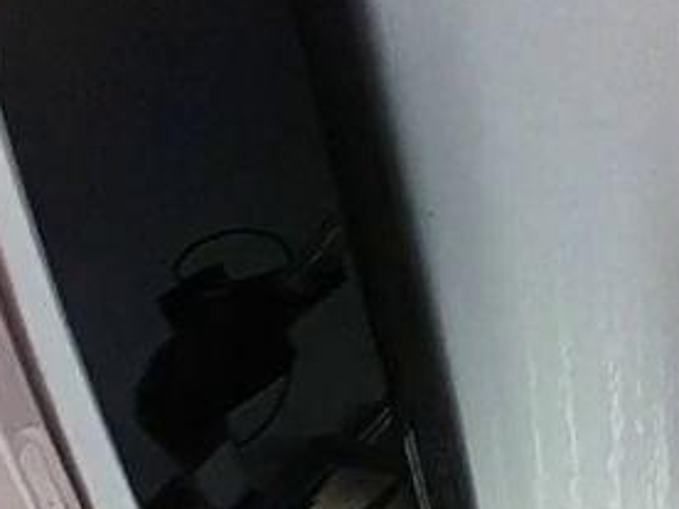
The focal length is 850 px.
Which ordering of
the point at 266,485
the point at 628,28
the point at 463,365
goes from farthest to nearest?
the point at 266,485 → the point at 463,365 → the point at 628,28

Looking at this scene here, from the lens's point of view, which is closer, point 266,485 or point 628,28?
point 628,28

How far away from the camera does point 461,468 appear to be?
0.11 m

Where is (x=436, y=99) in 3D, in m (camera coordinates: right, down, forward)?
(0.011, -0.018, 0.096)

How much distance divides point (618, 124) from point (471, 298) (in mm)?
30

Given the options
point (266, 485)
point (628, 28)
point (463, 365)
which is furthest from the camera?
point (266, 485)

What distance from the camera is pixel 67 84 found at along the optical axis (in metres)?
0.12

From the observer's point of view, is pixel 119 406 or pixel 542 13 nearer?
pixel 542 13

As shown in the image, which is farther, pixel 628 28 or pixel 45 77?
pixel 45 77

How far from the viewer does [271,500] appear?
129 millimetres

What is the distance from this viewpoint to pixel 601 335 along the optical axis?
0.09 meters

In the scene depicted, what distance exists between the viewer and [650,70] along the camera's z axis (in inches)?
3.15

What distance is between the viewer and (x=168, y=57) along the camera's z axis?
0.11 meters

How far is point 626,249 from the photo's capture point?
0.09m

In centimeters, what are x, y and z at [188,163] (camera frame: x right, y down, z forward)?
(-2.0, -1.2, 11.2)

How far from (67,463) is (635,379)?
0.13 m

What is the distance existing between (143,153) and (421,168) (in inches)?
1.62

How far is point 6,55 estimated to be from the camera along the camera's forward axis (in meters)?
0.13

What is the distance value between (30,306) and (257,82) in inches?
3.48

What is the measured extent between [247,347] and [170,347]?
0.056 ft

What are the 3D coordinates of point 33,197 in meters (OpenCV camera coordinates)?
(-0.052, -0.010, 0.138)

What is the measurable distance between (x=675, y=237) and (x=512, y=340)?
0.083 ft

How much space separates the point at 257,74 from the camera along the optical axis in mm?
100
